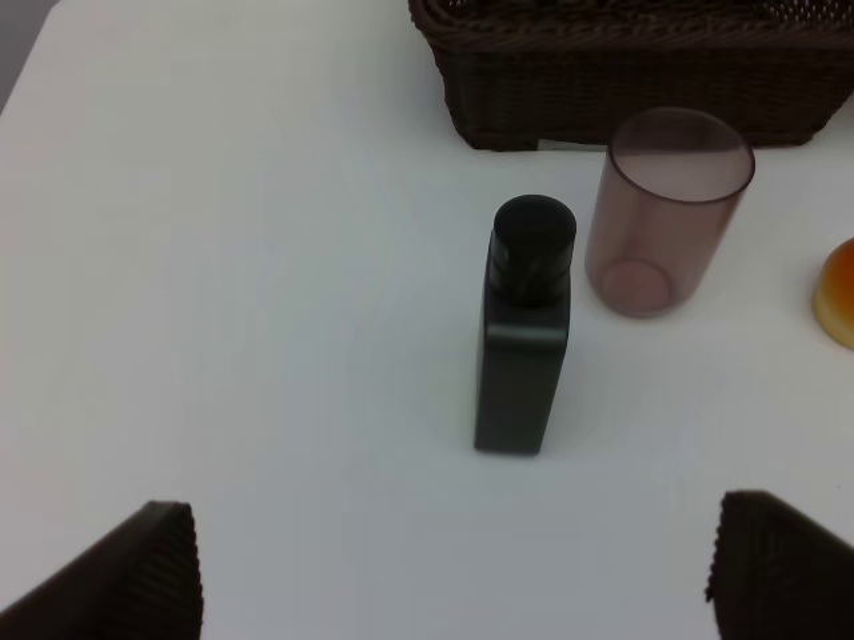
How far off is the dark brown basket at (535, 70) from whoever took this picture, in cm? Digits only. 44.5
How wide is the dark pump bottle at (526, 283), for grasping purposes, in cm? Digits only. 3.3
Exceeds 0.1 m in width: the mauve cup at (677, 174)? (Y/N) N
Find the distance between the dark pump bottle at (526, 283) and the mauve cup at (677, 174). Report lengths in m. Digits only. 0.141
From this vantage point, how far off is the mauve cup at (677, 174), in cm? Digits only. 40.2
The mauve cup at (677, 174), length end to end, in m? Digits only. 0.106
